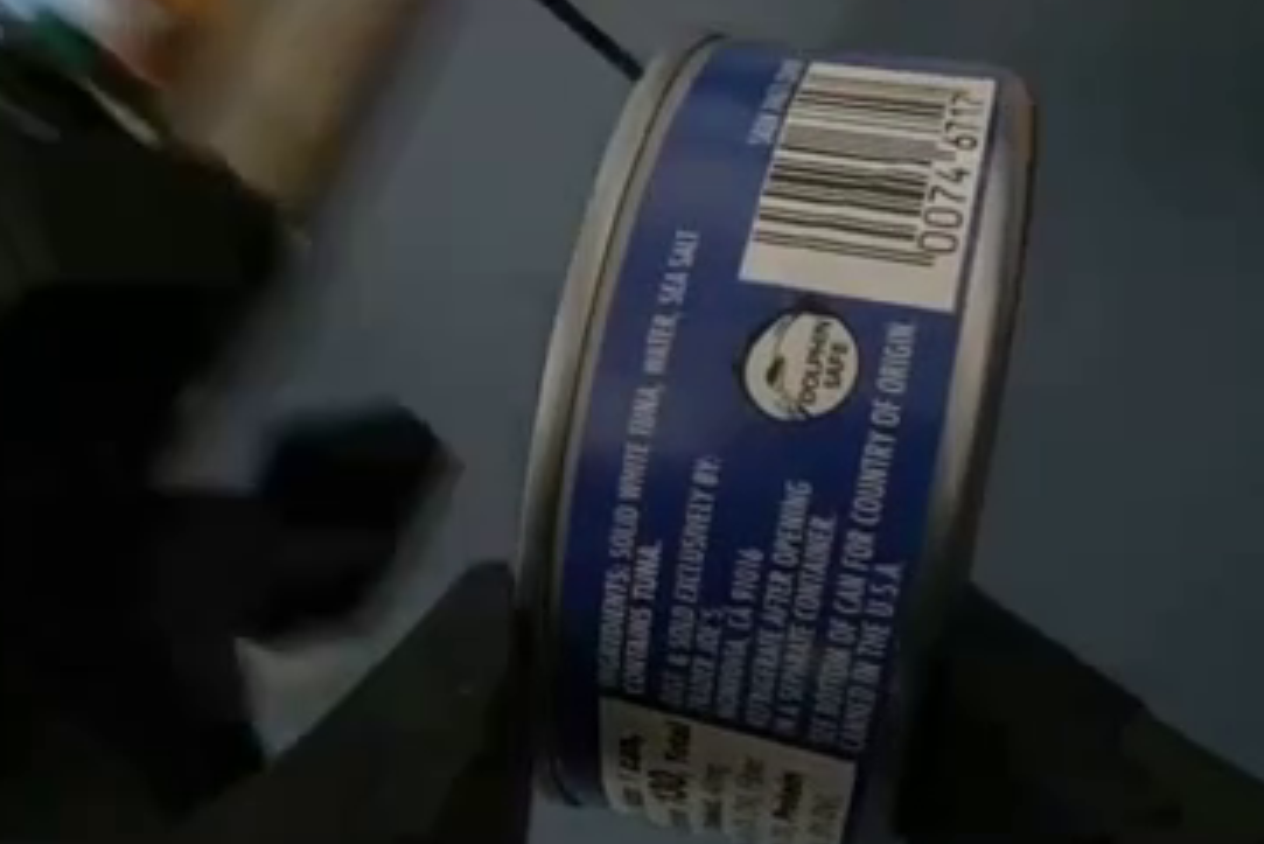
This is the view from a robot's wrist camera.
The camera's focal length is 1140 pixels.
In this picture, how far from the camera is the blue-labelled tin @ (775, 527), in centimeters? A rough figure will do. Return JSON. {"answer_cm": 9}
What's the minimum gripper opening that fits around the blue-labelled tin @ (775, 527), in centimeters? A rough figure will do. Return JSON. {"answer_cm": 4}
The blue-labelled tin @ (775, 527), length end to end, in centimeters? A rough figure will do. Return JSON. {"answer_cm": 7}
